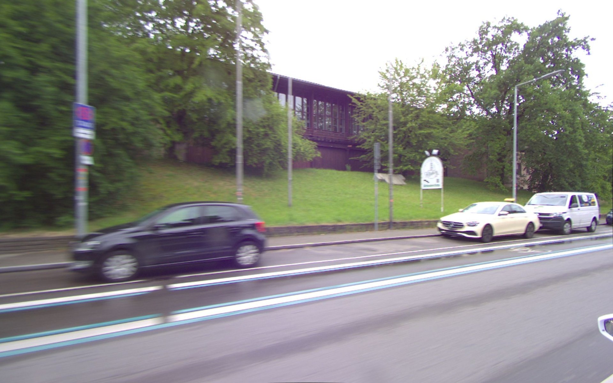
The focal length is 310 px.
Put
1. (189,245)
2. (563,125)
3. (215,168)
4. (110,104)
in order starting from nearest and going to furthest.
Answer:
(189,245), (110,104), (215,168), (563,125)

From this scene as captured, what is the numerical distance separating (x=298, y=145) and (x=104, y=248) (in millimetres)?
19632

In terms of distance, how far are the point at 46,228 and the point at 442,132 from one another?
93.4 feet

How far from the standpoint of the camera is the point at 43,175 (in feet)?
28.7

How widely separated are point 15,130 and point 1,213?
8.21ft

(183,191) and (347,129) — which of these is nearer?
(183,191)

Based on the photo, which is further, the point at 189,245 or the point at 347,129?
the point at 347,129

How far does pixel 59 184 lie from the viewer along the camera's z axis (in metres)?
9.77

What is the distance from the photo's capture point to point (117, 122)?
9182mm

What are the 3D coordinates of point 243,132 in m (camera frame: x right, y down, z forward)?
(-3.78, -3.41, 18.16)

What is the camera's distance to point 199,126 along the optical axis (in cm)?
2169

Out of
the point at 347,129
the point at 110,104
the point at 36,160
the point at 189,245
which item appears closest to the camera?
the point at 189,245

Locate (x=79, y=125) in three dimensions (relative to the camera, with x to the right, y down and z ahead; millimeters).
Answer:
(-6116, -1753, 8365)

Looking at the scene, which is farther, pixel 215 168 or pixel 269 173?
pixel 269 173

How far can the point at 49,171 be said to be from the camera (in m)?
8.45

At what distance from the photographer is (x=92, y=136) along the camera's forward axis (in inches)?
359

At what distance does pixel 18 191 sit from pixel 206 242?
588 cm

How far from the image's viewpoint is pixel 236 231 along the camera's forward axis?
7.05m

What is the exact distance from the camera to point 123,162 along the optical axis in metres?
10.3

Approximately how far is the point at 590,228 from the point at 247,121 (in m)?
19.4

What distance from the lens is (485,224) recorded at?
1178 centimetres

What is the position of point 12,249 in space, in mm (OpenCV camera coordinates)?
(-7451, 1343, 7905)

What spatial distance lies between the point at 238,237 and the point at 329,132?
1167 inches
